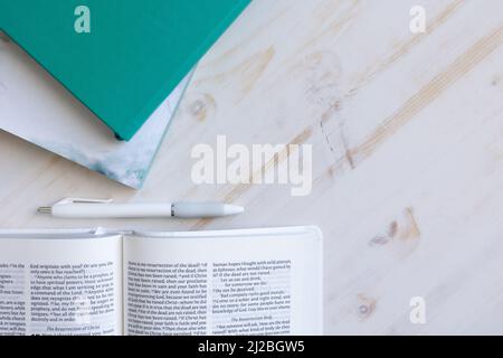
Q: Width of the pen barrel at pixel (112,210) please.
A: 0.4 inches
Q: Length of the pen barrel at pixel (112,210) (longest side)?
A. 6.3 inches
B. 1.7 inches
C. 12.3 inches
D. 3.2 inches
A: D.
Q: which is larger the pen clip at pixel (83,200) or the white pen at pixel (139,209)
A. the pen clip
B. the white pen
A: B.
